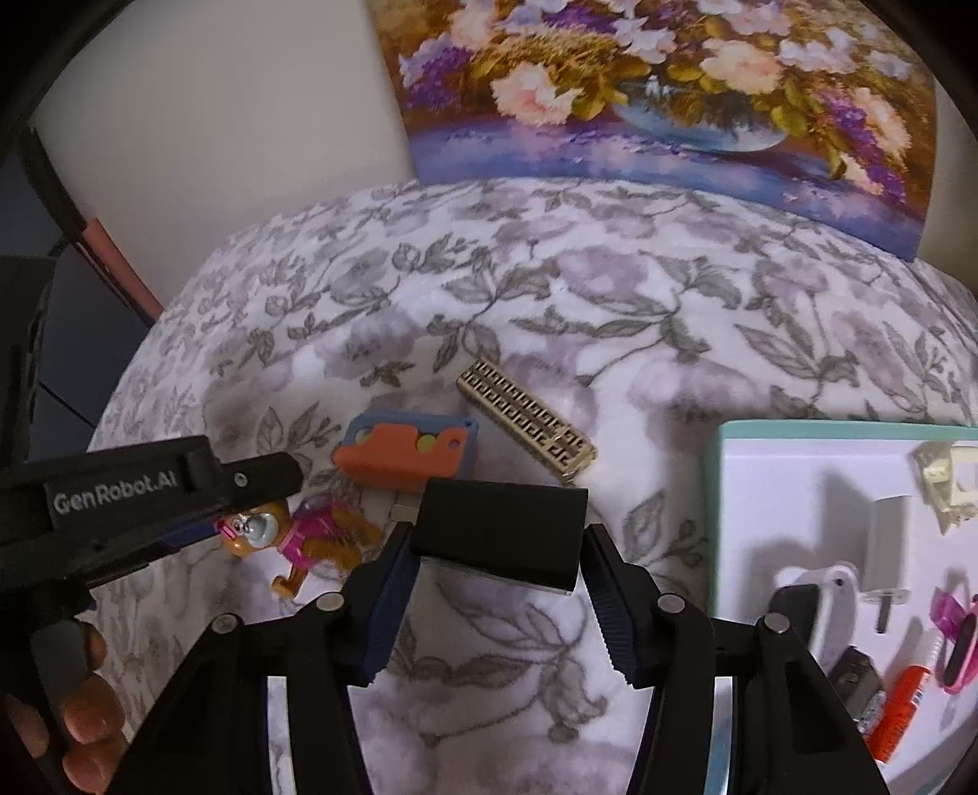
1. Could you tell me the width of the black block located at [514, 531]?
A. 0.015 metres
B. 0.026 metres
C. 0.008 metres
B
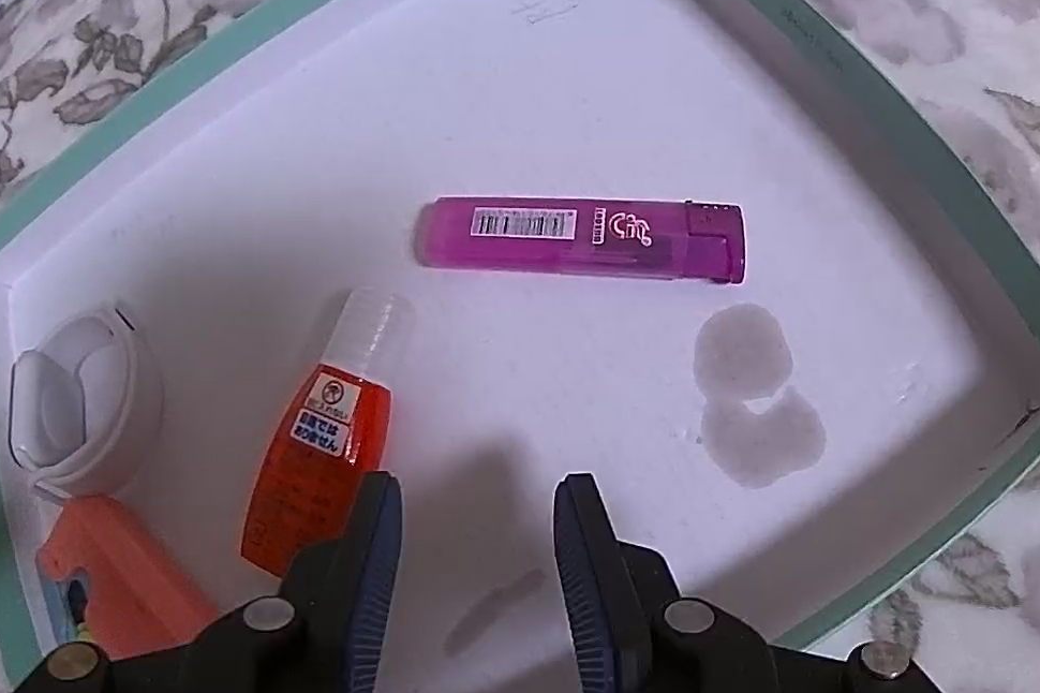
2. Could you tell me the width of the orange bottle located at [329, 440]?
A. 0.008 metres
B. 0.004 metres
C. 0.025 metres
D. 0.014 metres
C
